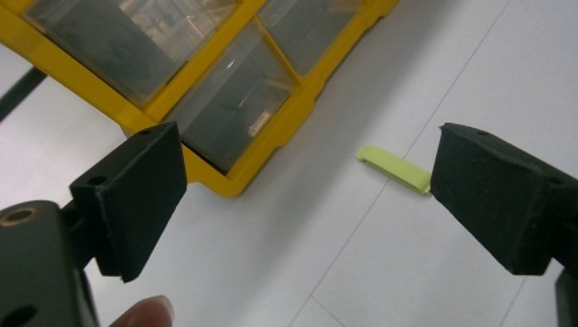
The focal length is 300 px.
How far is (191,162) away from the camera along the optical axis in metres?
0.244

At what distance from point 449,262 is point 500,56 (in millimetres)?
166

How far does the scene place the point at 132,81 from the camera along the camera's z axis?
208 mm

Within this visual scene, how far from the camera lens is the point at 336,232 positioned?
216mm

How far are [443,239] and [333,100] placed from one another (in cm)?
17.3

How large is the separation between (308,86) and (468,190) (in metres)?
0.231

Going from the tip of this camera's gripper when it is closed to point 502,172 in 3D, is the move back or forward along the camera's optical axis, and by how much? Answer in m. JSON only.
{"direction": "back", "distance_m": 0.036}

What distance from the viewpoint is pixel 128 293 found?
0.304m

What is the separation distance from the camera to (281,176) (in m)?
0.279

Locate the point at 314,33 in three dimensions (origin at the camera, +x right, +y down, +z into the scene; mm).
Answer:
(25, -130, 293)

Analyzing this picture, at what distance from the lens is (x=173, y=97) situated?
0.224 meters

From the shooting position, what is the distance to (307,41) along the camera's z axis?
0.291m

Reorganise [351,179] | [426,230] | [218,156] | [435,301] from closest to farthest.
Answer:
1. [435,301]
2. [426,230]
3. [351,179]
4. [218,156]

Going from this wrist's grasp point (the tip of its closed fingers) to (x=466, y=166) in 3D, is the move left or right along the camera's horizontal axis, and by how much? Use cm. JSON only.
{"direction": "right", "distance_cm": 4.6}

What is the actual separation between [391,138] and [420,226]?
78 mm

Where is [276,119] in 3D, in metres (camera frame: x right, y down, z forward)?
(-0.013, -0.044, 0.292)

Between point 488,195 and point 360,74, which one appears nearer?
point 488,195

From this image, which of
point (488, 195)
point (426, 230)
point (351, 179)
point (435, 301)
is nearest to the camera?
point (488, 195)

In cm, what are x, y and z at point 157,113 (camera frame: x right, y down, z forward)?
(-9.8, -3.7, 22.1)

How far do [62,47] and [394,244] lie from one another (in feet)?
0.788

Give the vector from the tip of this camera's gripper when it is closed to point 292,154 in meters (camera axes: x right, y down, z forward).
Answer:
(-0.001, -0.004, 0.180)

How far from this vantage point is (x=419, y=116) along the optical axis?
0.767ft

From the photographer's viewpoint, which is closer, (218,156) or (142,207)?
(142,207)

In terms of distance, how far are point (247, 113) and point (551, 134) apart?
0.223 meters

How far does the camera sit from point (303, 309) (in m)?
0.197

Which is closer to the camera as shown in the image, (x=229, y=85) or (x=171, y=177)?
(x=171, y=177)

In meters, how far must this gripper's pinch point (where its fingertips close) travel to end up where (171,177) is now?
0.045
